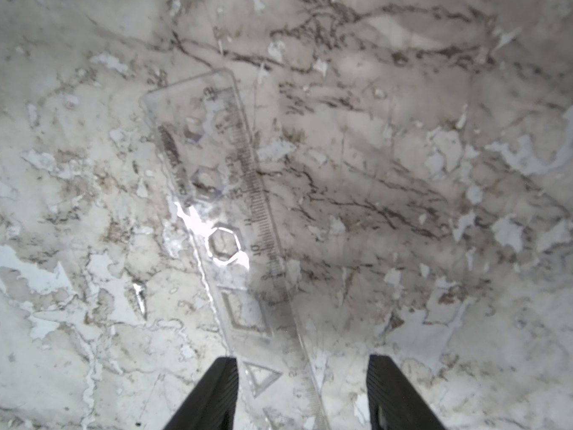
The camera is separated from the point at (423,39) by 81 millimetres.
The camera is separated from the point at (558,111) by 82 millimetres.
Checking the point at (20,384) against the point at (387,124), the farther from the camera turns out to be the point at (20,384).
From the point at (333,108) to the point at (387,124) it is 18 millimetres.
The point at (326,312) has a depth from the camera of 106 millimetres.
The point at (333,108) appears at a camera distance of 89 millimetres.
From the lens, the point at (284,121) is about 91 millimetres away.
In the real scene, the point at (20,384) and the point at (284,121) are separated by 160 millimetres, point to point.
